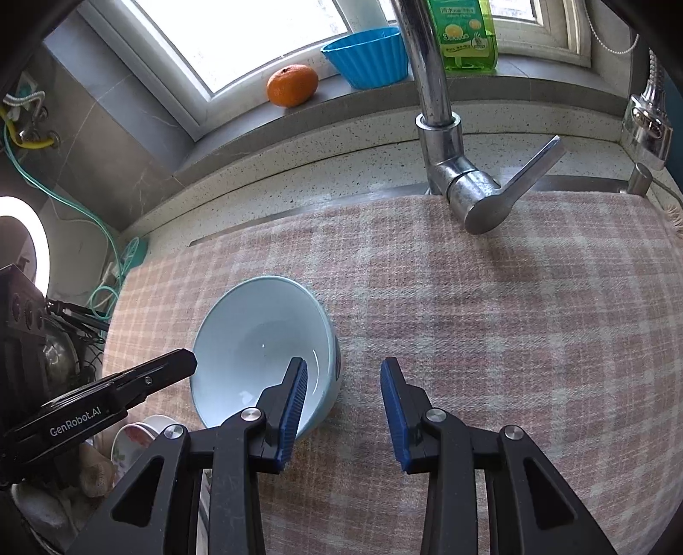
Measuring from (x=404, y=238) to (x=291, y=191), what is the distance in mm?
207

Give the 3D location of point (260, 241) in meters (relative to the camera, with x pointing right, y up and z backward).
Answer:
(-0.090, 0.060, -0.275)

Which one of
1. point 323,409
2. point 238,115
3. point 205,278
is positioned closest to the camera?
point 323,409

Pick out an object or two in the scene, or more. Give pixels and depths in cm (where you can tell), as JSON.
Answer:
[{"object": "green soap bottle", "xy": [465, 39]}, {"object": "faucet", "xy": [443, 141], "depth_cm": 16.3}]

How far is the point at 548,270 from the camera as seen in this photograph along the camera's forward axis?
6.04 inches

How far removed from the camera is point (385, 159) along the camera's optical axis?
30.7 centimetres

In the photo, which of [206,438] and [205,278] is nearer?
[206,438]

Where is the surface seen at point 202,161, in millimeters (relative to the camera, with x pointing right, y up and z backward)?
(-240, 232, -362)

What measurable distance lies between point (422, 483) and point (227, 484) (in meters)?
0.140

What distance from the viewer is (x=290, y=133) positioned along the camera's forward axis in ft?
1.055

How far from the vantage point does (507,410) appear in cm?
13.3

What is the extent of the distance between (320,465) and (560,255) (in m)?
0.242

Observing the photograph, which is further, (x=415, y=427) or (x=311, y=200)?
(x=311, y=200)

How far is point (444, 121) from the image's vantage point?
0.150 meters

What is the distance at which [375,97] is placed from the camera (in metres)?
0.262

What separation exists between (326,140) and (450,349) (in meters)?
0.312

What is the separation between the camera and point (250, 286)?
169mm

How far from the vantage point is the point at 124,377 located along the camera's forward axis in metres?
0.102
